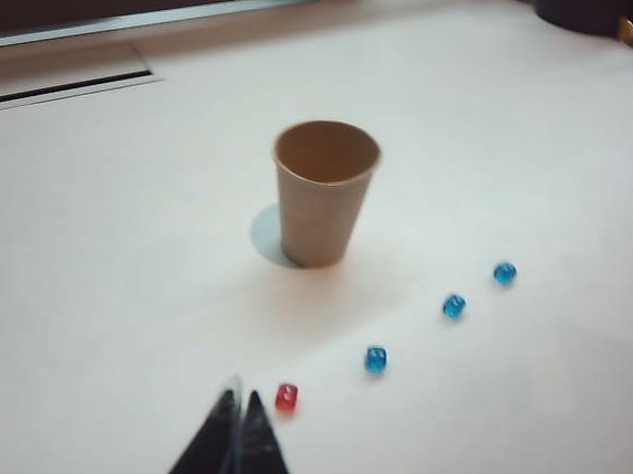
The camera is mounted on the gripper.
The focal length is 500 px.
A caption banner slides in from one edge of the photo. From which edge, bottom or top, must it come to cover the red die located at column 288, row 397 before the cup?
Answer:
Bottom.
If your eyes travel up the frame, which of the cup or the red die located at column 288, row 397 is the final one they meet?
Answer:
The cup.
